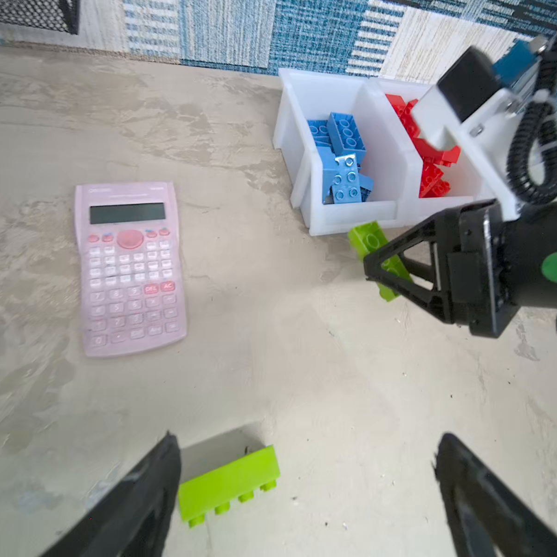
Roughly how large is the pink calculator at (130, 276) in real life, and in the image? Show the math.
True size ≈ 15.2 cm
Edges: (125, 183), (135, 353)
Apparent size = √((135 - 125)² + (353 - 183)²) = 170 px
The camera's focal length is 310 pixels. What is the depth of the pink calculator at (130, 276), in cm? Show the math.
Depth = focal length · true size / apparent size = 310 · 15.2 / 170 = 27.7 cm
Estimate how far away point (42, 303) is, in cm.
24.9
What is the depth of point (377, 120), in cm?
37.3
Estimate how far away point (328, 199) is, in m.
0.37
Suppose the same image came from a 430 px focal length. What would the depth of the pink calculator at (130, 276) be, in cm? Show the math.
Depth = focal length · true size / apparent size = 430 · 15.2 / 170 = 38.4 cm
